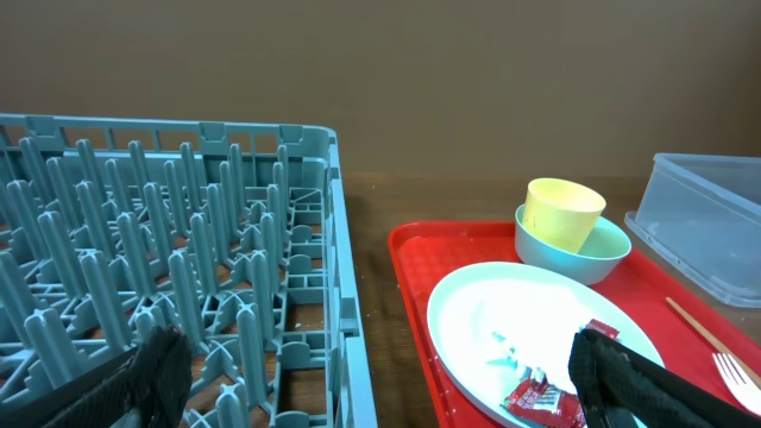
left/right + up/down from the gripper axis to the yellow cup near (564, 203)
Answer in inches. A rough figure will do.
Right by 8 in and down by 4 in.
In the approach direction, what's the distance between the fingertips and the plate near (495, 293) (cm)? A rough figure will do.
~23 cm.
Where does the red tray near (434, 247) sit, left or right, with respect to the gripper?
Right.
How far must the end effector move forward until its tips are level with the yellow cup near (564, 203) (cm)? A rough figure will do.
~30 cm.
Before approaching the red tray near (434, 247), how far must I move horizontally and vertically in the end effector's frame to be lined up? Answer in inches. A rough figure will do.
Right by 2 in and down by 6 in.
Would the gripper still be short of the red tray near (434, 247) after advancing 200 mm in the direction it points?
Yep.
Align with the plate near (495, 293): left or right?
Right.
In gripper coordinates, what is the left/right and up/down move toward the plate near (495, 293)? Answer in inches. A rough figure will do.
Right by 4 in and down by 6 in.
